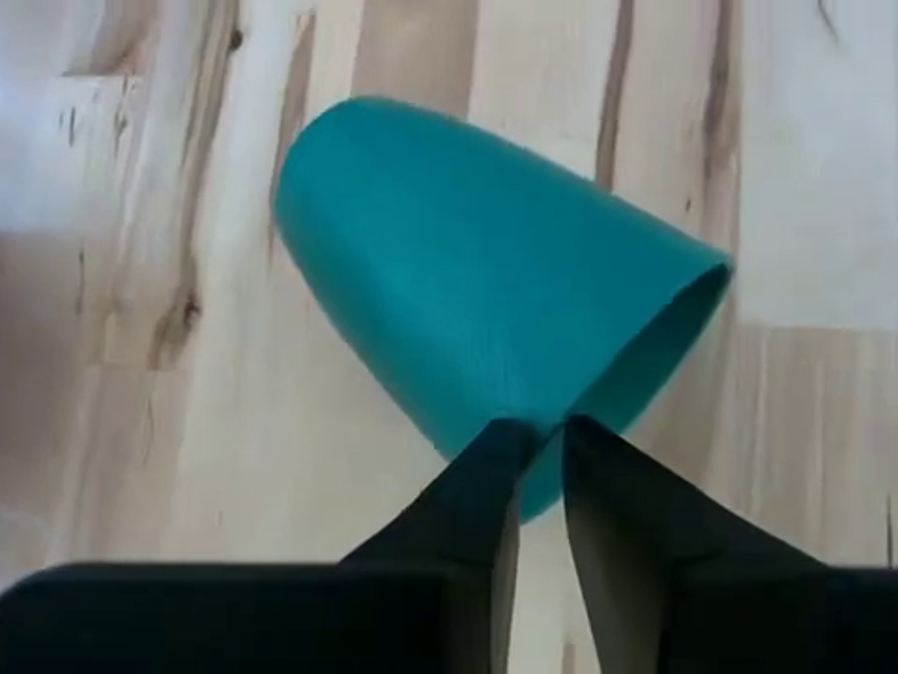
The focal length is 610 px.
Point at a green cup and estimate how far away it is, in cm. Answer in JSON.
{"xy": [464, 263], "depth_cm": 12.3}
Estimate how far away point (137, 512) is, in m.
0.202
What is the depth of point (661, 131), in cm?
19.5
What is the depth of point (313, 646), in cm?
3.5
